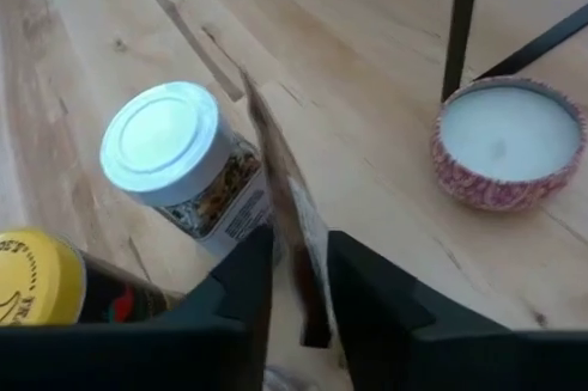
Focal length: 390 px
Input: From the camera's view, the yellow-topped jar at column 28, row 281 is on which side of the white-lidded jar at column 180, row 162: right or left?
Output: Left.
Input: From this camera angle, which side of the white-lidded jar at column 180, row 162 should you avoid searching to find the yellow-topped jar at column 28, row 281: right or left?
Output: Right.
